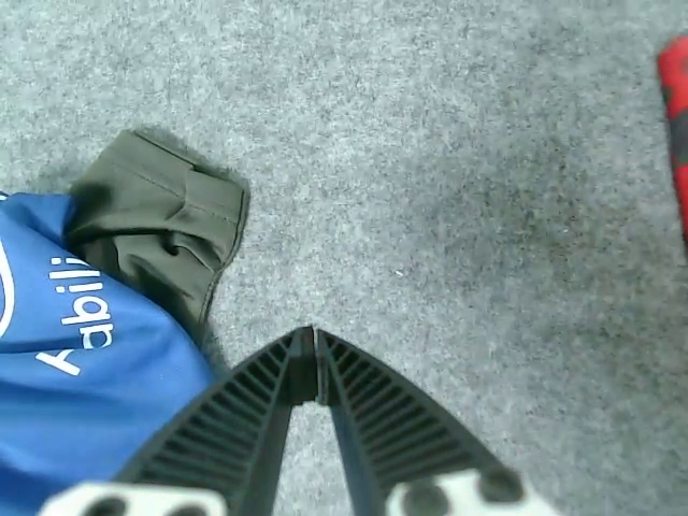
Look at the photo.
**Question:** How far does the dark olive shirt located at (161, 231) sit from the blue shirt located at (74, 397)? A rough figure will do.
**Answer:** That's roughly 8 centimetres.

**Question:** Measure how far point (670, 323) and point (534, 20) are from each other. A rough figure will do.
**Answer:** About 14 centimetres, straight-line.

**Question:** I need the actual distance from point (401, 289) to point (653, 129), not the on-screen one. A rough figure will do.
**Answer:** That's roughly 13 centimetres.

